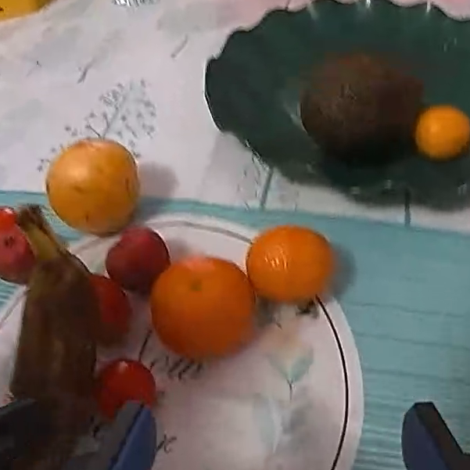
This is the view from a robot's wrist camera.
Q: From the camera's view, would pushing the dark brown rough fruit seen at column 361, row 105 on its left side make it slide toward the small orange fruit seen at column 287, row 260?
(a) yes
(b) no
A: b
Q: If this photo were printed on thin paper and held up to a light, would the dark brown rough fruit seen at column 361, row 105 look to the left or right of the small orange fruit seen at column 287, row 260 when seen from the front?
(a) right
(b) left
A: a
